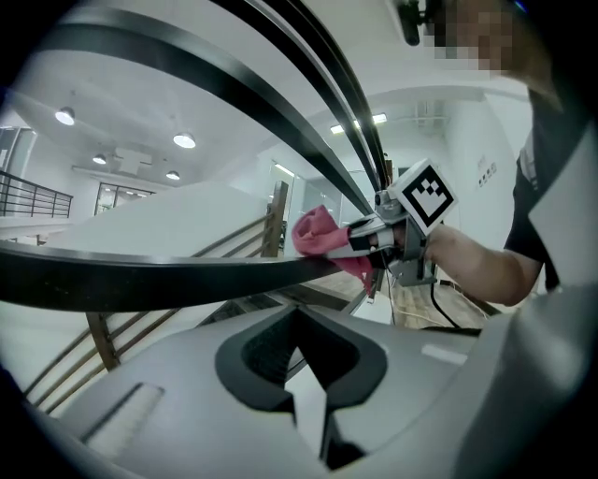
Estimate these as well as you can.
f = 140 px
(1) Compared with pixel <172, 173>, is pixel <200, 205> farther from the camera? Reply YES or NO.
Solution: NO
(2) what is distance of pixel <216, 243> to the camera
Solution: I'd estimate 1.32 m.
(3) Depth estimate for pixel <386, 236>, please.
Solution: About 0.16 m from the camera.
